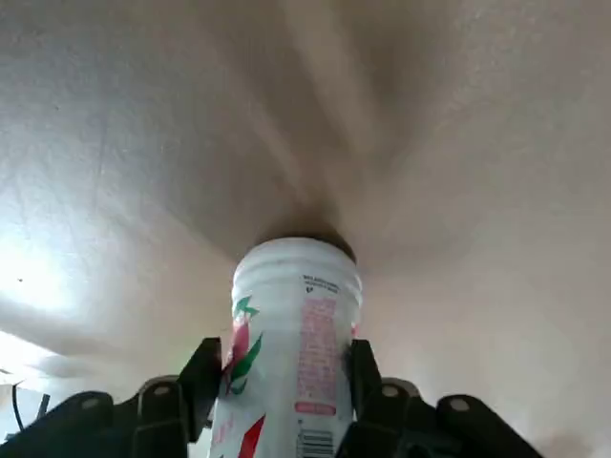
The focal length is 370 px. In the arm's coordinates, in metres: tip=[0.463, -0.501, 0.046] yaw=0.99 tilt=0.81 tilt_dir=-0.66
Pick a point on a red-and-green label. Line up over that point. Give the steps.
Red-and-green label: pixel (287, 334)
Where the gripper would land: (300, 250)
Gap right in the image ≈ 0.002 m
Gap up in the image ≈ 0.028 m, after correcting for the viewing angle (in raw pixels, the point is below the landing spot)
Image right, in the arm's axes = (cos(yaw), sin(yaw)) = (cos(0.99), sin(0.99)) = (0.549, 0.836)
Image up, in the arm's axes = (-sin(yaw), cos(yaw)) = (-0.836, 0.549)
Move = gap right * image right + gap up * image up = 0.002 * (0.549, 0.836) + 0.028 * (-0.836, 0.549) = (-0.022, 0.017) m
New position = tip + move = (0.463, -0.501) + (-0.022, 0.017) = (0.441, -0.484) m
Distance to move = sqrt((-0.022)^2 + 0.017^2) = 0.028 m
Lined up before moving (within 0.02 m)? 0.028 >= 0.02, so no
